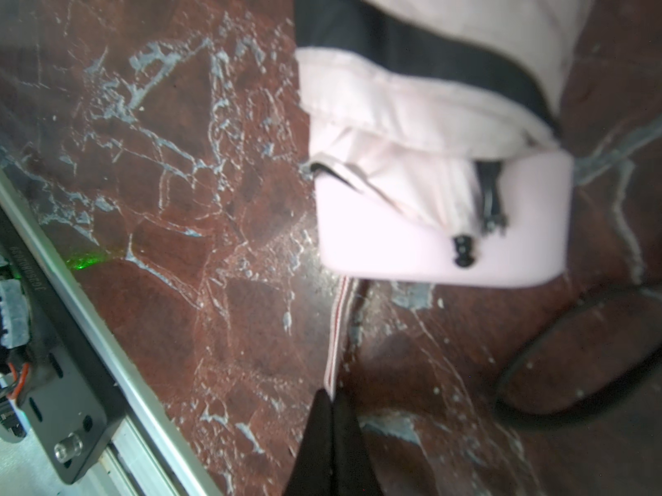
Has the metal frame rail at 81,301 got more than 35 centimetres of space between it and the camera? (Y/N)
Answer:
N
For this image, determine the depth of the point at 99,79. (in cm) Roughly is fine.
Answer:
About 13 centimetres
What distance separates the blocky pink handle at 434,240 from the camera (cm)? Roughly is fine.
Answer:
About 6 centimetres
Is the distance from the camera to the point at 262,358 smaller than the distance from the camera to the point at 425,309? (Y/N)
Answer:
N
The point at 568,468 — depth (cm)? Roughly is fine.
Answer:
About 7 centimetres
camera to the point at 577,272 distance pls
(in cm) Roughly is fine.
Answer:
About 7 centimetres
